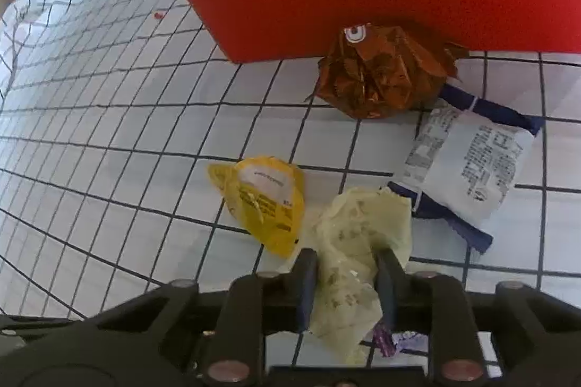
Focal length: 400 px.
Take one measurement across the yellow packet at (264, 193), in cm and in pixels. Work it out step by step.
Physical size ≈ 4.6 cm
Edge pixels: (238, 222), (291, 164)
Apparent size = √((291 - 238)² + (222 - 164)²) = 79 px
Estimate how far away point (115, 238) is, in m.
0.261
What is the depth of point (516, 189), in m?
0.204
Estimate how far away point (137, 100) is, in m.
0.336
